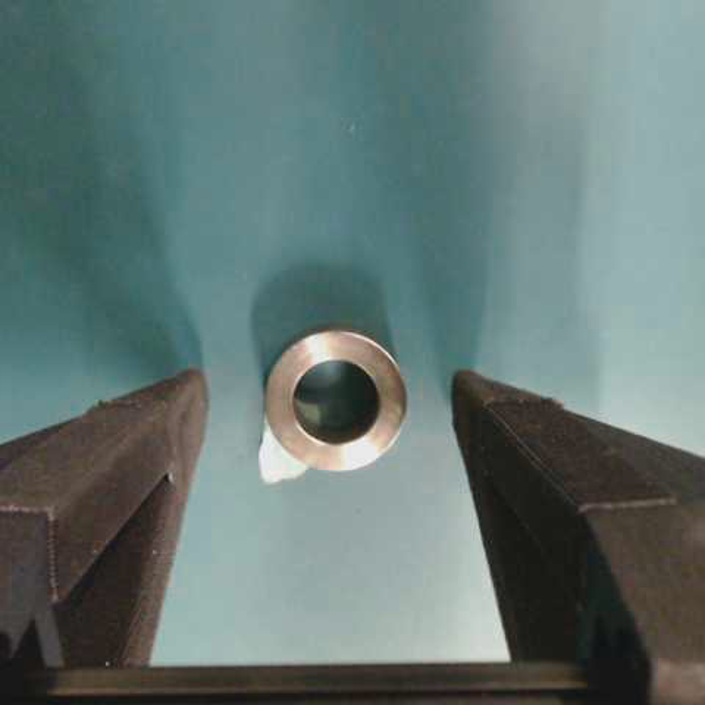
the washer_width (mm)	23
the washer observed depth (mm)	163
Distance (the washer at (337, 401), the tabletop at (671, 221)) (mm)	65
